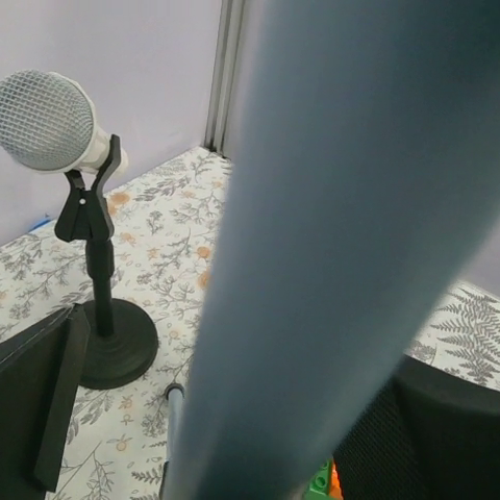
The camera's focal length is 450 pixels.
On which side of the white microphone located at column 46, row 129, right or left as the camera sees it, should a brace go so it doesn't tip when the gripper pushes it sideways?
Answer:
left
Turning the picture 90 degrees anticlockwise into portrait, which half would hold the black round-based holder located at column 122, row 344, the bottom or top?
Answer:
bottom
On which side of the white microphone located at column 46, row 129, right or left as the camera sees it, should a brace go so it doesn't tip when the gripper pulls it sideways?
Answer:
right
